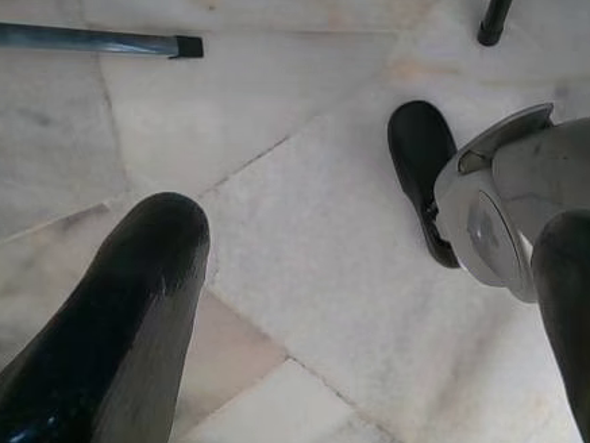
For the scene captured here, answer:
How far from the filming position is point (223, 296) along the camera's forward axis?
0.59 metres

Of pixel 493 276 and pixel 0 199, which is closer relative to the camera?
pixel 493 276

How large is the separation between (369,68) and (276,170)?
14.0cm

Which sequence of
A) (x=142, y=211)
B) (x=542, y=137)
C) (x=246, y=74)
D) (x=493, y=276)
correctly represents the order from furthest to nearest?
(x=246, y=74), (x=493, y=276), (x=542, y=137), (x=142, y=211)

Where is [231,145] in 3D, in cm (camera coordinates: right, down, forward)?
(-6.4, -7.8, 56.5)

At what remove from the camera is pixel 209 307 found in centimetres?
59.3

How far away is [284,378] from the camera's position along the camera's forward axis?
59.9 cm

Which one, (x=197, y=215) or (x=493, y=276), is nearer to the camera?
(x=197, y=215)

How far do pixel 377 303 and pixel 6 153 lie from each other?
16.35 inches

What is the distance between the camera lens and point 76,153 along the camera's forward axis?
0.57m

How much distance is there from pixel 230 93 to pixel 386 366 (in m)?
0.34

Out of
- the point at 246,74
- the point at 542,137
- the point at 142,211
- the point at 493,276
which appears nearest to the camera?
the point at 142,211

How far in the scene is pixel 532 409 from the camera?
1.912 ft

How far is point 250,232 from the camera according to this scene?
0.58m

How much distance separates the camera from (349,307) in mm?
585

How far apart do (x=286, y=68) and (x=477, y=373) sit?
38.4 cm

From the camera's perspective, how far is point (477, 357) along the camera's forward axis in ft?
1.90

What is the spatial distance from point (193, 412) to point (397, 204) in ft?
1.05

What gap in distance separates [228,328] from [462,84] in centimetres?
35.5

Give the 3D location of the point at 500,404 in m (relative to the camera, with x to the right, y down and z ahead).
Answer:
(0.228, 0.203, 0.586)

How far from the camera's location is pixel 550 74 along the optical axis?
52.7 cm

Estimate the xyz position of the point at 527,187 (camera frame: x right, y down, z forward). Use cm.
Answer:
(10.2, -1.5, 23.2)

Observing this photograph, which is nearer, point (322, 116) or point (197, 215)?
point (197, 215)
